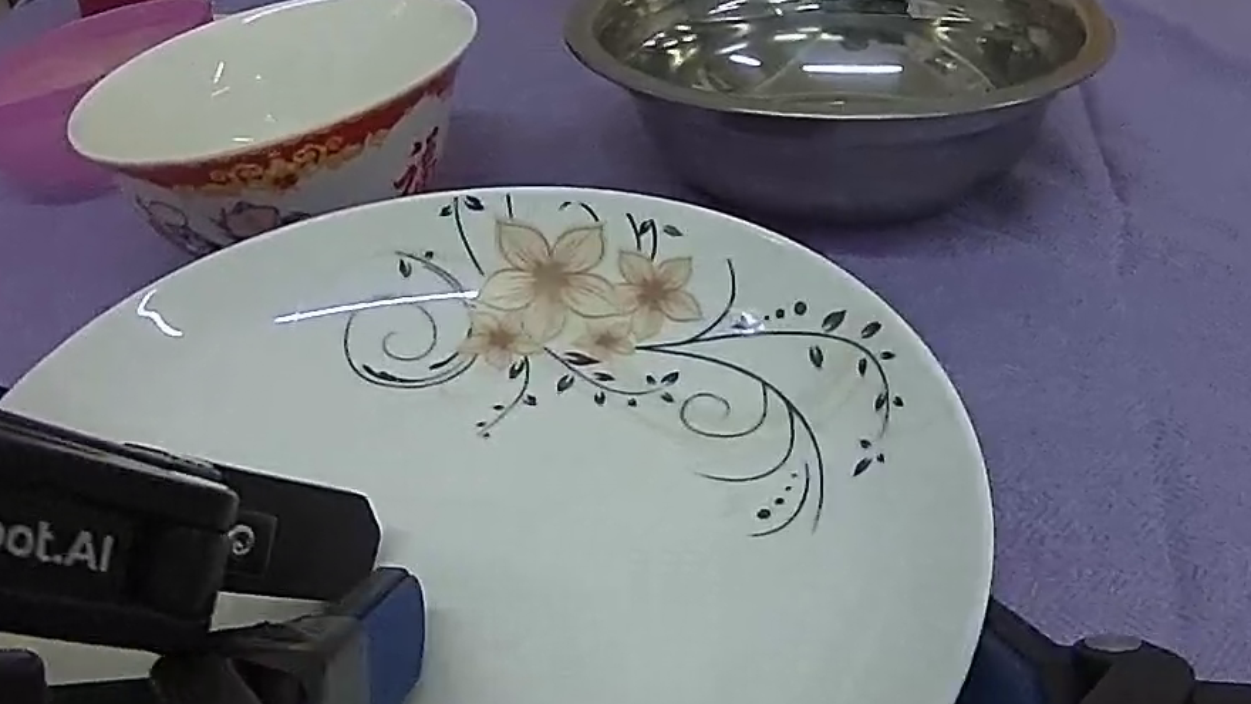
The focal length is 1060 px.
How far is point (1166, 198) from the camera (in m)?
0.266
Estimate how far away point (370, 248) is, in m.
0.212
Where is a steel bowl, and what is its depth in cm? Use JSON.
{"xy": [820, 127], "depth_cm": 22.4}
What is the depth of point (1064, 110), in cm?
31.5
